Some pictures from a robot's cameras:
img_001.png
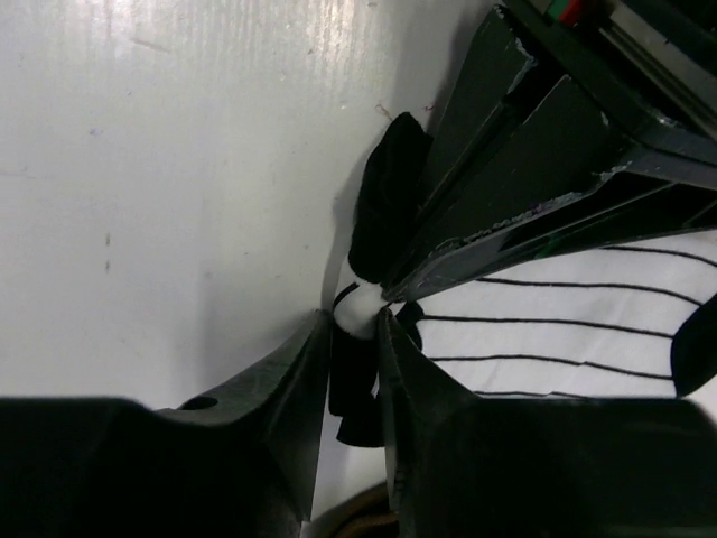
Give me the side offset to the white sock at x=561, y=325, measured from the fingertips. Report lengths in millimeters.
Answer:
85 right
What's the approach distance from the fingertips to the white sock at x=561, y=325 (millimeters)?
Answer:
17
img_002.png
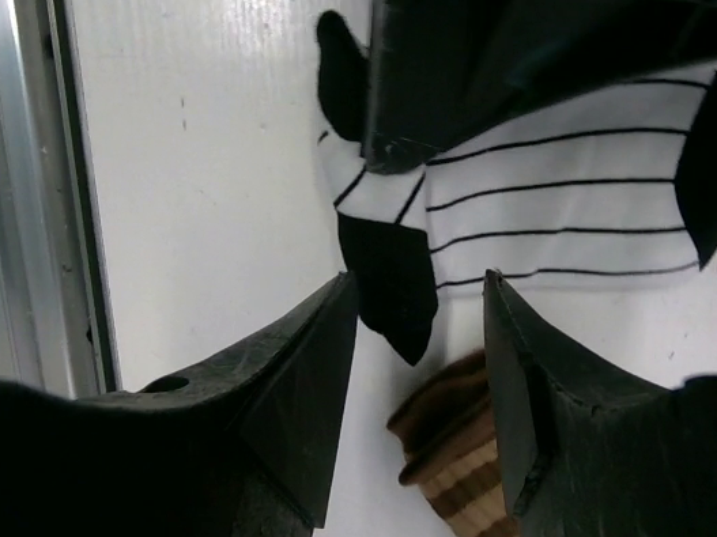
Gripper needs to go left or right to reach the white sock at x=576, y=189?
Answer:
right
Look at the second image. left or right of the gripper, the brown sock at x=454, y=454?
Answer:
right
